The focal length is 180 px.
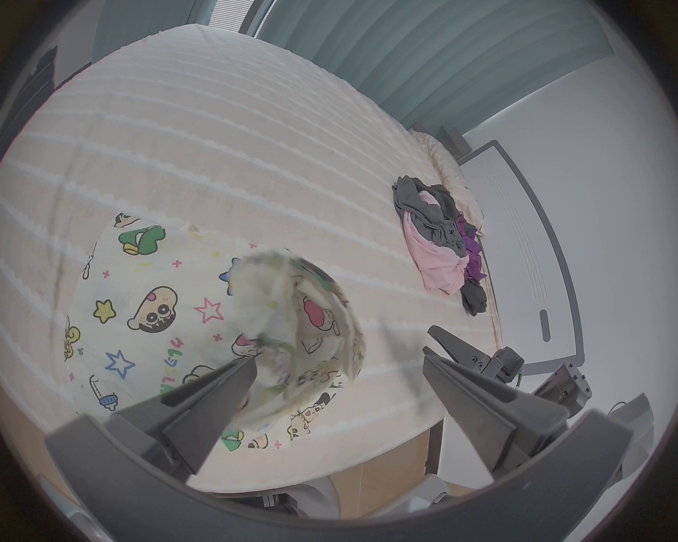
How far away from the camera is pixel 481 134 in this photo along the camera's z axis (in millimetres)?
1021

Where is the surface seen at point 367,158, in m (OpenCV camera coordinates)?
(0.082, -0.324, 0.474)

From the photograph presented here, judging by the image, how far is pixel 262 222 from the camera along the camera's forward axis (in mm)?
240

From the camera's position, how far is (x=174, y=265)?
0.13 m

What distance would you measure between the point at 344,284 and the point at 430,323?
26.5cm

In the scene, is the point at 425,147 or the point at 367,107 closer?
the point at 367,107

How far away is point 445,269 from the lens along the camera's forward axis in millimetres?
421

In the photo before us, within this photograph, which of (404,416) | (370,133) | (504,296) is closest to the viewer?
(404,416)

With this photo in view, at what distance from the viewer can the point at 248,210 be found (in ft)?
0.76

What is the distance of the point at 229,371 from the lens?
0.235 feet

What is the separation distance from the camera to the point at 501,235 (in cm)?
84.3

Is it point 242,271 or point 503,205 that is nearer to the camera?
point 242,271

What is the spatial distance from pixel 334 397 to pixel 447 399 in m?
0.20

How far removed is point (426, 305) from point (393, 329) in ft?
0.47

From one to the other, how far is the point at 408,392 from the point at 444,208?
56.4cm

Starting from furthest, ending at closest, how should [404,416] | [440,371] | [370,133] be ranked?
[370,133] > [404,416] > [440,371]

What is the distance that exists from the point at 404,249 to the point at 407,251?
0.035ft

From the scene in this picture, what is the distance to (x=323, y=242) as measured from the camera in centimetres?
29.0

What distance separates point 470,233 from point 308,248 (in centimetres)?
56.8

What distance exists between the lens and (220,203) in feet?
0.69

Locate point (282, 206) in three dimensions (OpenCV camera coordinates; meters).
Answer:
(-0.086, -0.099, 0.267)

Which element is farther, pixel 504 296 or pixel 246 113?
pixel 504 296

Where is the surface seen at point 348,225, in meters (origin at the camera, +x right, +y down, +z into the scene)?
(0.018, -0.085, 0.336)
